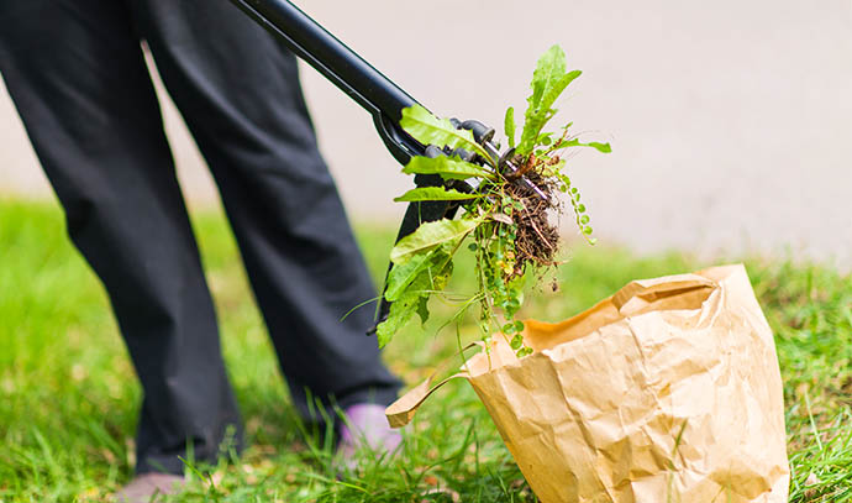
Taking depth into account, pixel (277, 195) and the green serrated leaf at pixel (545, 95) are 17.4 in apart.
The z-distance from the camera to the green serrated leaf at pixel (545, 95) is 32.7 in.
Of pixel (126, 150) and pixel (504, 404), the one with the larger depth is pixel (126, 150).
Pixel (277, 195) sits 45.7 in from the camera.
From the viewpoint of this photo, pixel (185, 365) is 48.0 in away.
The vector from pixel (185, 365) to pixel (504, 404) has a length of 20.8 in.
